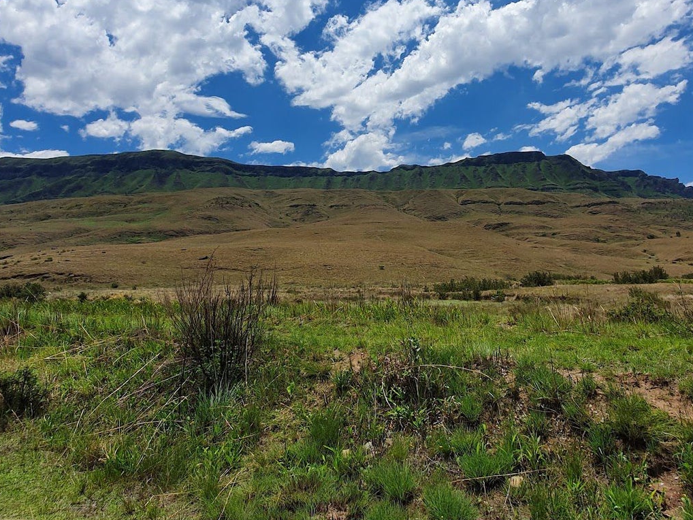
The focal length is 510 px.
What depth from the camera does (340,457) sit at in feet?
18.0

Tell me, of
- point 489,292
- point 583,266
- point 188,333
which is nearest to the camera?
point 188,333

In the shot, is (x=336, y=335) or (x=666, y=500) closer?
(x=666, y=500)

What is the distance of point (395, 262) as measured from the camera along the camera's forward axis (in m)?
51.3

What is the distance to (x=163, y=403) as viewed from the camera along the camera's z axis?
7.00m

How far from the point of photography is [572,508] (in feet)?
14.0

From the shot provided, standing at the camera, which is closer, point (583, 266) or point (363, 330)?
point (363, 330)

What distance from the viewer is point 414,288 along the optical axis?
114 ft

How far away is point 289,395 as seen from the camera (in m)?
7.18

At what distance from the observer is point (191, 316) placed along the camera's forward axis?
7700 mm

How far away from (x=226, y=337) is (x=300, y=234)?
6928 cm

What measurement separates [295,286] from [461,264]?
2382cm

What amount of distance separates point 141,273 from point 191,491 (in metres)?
44.4

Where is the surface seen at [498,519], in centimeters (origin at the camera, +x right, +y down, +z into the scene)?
(130, 213, 448)

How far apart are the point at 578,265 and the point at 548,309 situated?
42146 millimetres

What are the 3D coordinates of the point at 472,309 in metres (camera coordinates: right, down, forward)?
(4.02, 1.48, 16.00)

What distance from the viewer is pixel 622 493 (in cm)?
426

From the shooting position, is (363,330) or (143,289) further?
(143,289)

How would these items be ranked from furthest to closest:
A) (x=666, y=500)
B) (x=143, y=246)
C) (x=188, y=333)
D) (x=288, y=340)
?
(x=143, y=246), (x=288, y=340), (x=188, y=333), (x=666, y=500)

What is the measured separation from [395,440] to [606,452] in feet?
6.90

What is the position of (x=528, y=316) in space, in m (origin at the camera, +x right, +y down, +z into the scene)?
(4.74, 1.41, 13.01)

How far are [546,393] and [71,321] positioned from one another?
8.73 meters

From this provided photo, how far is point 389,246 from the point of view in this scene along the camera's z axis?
2445 inches
